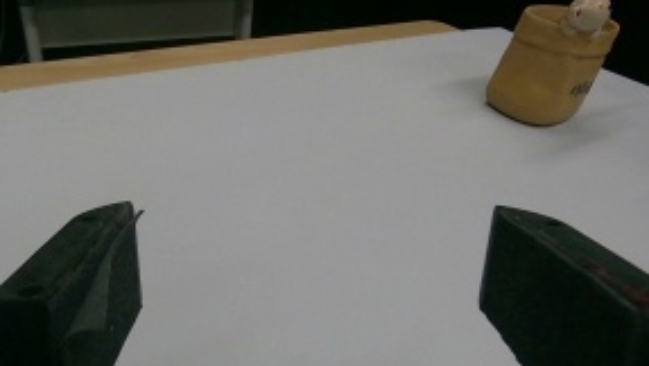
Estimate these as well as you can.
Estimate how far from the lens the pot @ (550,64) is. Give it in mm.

410

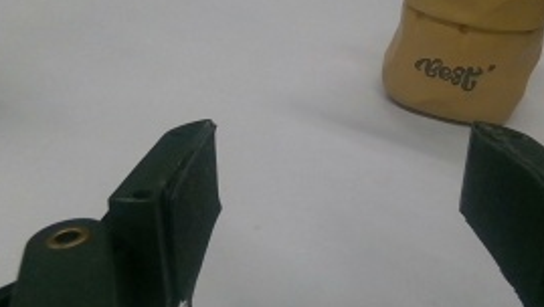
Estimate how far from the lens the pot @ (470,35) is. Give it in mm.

204

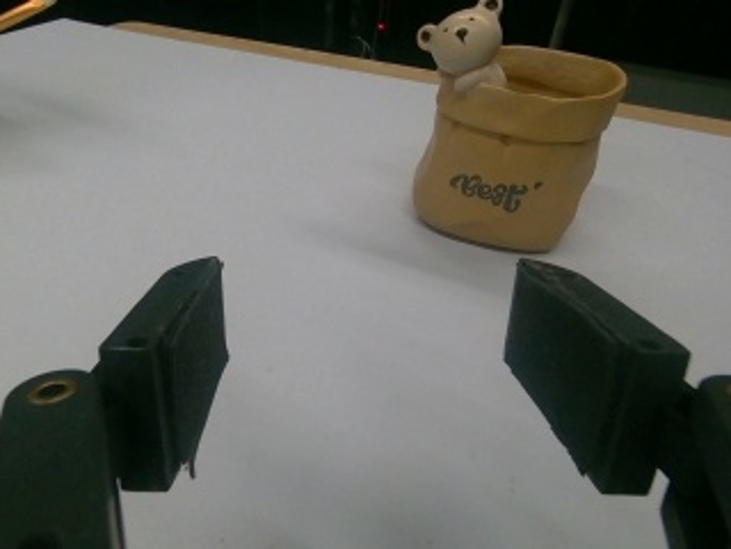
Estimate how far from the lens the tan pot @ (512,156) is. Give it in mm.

216

